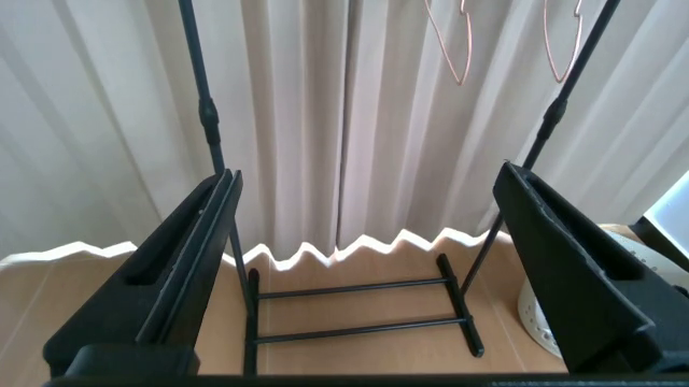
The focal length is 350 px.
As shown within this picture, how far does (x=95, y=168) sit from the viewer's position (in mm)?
1099

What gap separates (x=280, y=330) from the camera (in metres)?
1.229

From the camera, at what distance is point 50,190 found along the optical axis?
3.771 ft

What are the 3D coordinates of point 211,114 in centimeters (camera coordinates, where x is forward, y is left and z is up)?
(64.3, 23.4, 14.3)

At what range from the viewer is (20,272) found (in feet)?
4.457

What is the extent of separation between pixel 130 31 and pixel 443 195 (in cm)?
108.1

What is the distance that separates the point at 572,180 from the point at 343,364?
44.07 inches

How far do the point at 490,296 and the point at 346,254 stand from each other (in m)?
0.588

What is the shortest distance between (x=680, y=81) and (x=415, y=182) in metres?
0.878

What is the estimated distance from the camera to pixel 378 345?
120.8 cm

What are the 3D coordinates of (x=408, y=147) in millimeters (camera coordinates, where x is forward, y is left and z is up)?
(1147, -222, 146)

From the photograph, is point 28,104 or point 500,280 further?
point 500,280

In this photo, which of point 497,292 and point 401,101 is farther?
point 497,292

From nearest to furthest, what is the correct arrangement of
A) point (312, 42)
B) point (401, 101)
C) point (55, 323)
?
point (312, 42) → point (401, 101) → point (55, 323)

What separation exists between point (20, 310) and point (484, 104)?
5.651 ft

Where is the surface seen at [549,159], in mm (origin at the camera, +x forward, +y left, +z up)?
(1283, -768, 121)

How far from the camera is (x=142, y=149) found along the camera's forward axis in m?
1.044

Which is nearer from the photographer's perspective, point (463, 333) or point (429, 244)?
point (463, 333)

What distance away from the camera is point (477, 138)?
1.182 m

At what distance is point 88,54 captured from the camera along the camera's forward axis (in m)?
0.841

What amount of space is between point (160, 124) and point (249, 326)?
2.332ft

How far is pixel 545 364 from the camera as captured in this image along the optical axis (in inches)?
46.38

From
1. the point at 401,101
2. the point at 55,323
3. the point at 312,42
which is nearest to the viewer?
the point at 312,42
